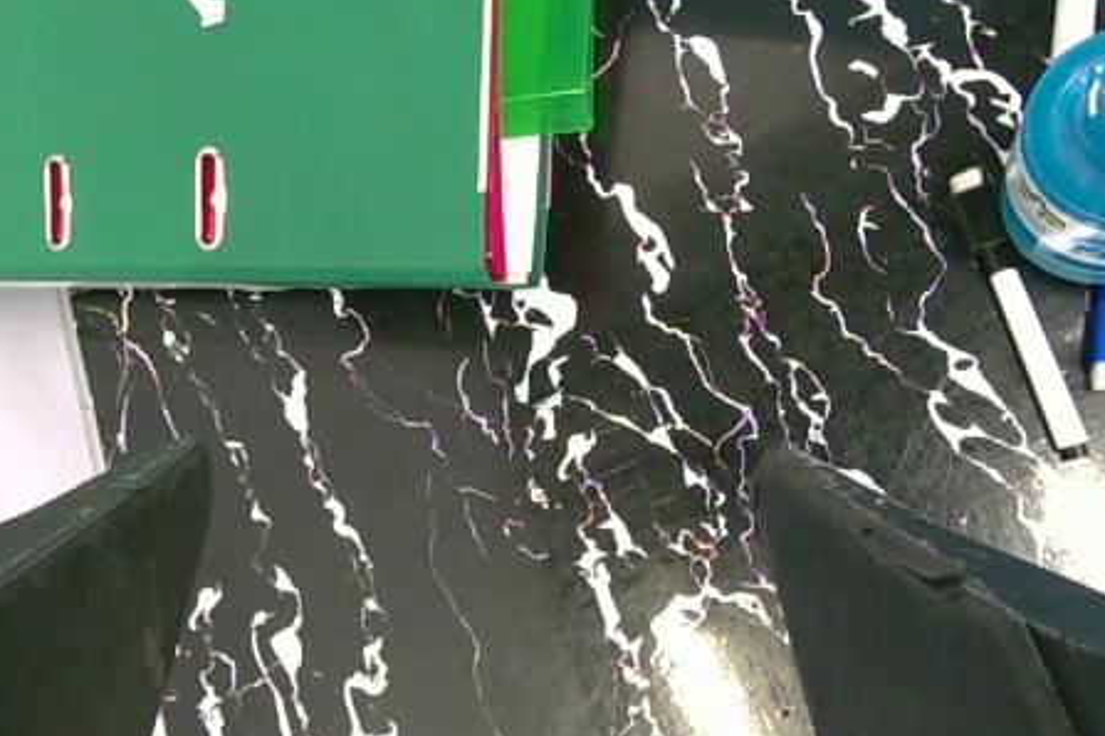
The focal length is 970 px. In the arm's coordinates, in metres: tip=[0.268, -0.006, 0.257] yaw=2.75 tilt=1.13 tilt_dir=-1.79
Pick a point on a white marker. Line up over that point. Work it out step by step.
White marker: pixel (994, 255)
Going straight down, the gripper lands at: (709, 532)
Error right in the picture: about 0.110 m
Error up in the picture: about 0.100 m
Picture right, in the arm's axes = (cos(yaw), sin(yaw)) = (cos(2.75), sin(2.75)) = (-0.924, 0.382)
Picture up, in the arm's axes = (-sin(yaw), cos(yaw)) = (-0.382, -0.924)
Move = error right * picture right + error up * picture up = 0.110 * (-0.924, 0.382) + 0.100 * (-0.382, -0.924) = (-0.140, -0.050) m
New position = tip + move = (0.268, -0.006) + (-0.140, -0.050) = (0.128, -0.056) m
Length of the move = sqrt((-0.140)^2 + (-0.050)^2) = 0.149 m
Lined up to begin with (within 0.02 m)? 0.149 >= 0.02, so no
